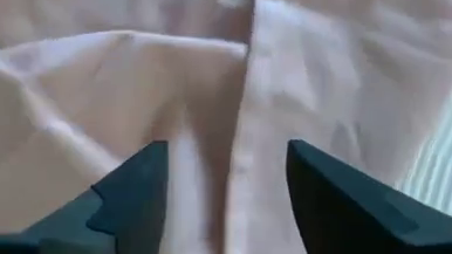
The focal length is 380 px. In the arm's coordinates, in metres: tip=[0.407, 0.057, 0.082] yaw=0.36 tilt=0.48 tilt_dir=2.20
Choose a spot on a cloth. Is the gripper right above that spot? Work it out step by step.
Cloth: at (221, 16)
Spot straight below the gripper: (240, 145)
Gap right in the picture ≈ -0.009 m
Gap up in the picture ≈ 0.067 m
Picture right, in the arm's axes = (cos(yaw), sin(yaw)) = (cos(0.36), sin(0.36)) = (0.936, 0.352)
Picture up, in the arm's axes = (-sin(yaw), cos(yaw)) = (-0.352, 0.936)
Move = gap right · picture right + gap up · picture up = -0.009 · (0.936, 0.352) + 0.067 · (-0.352, 0.936) = (-0.032, 0.060) m
Goal = tip + move = (0.407, 0.057) + (-0.032, 0.060) = (0.375, 0.117) m
Length of the move = √((-0.032)² + 0.060²) = 0.068 m
Lined up (within 0.02 m)? 0.068 ≥ 0.02, so no
